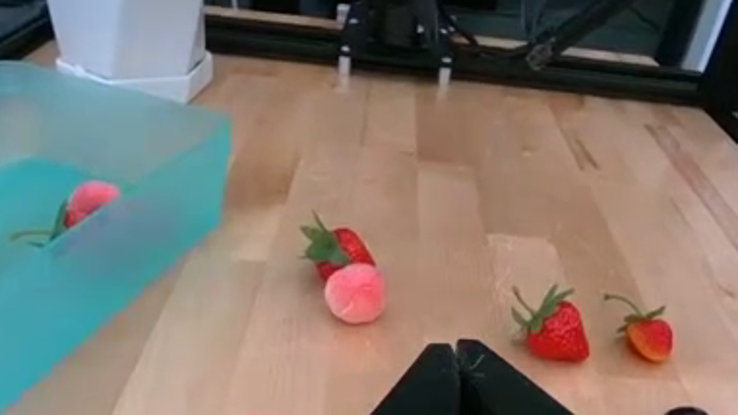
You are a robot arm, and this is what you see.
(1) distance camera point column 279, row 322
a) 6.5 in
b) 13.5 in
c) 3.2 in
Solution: b
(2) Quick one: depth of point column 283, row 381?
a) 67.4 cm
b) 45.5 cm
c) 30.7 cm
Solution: c
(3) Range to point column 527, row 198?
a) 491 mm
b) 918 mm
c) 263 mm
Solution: a
